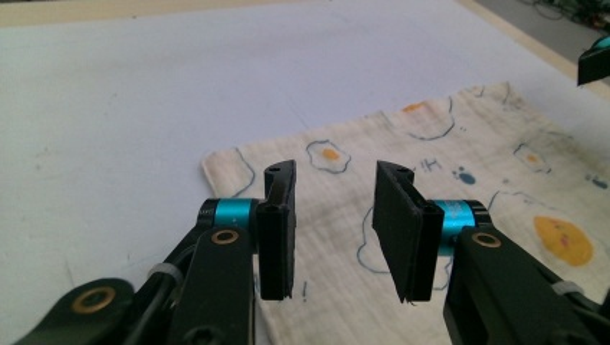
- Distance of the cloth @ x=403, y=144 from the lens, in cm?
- 22.2 centimeters or so.
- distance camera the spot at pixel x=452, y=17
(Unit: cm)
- 38.4 centimeters from the camera.
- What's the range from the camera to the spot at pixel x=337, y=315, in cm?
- Close to 14.2 centimeters.
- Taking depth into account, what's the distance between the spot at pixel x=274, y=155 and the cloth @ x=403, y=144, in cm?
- The distance is about 9.4 centimeters.
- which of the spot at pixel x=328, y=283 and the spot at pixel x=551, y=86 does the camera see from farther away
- The farther one is the spot at pixel x=551, y=86.
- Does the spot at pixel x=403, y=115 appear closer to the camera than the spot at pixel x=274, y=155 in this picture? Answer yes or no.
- no
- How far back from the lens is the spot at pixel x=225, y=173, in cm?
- 17.7 centimeters.
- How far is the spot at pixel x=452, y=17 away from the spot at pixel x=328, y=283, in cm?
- roughly 38.0 centimeters
